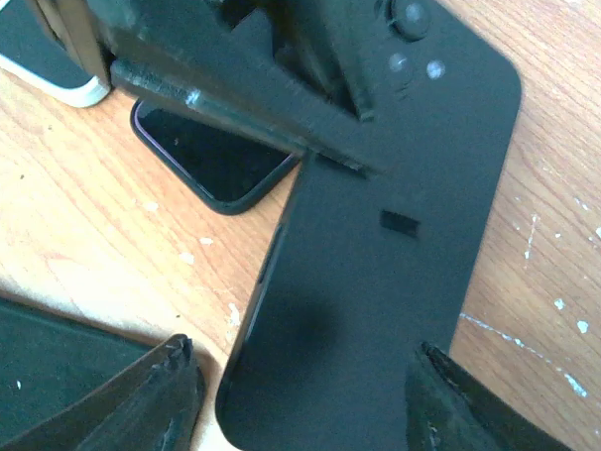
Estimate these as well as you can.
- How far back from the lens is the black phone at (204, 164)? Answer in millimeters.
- About 172 mm
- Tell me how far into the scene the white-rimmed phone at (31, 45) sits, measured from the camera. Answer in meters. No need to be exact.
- About 0.19 m
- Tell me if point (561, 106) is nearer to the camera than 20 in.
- Yes
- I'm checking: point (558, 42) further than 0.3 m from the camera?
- No
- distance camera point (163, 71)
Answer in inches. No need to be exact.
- About 3 in
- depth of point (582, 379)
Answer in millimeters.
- About 159 mm
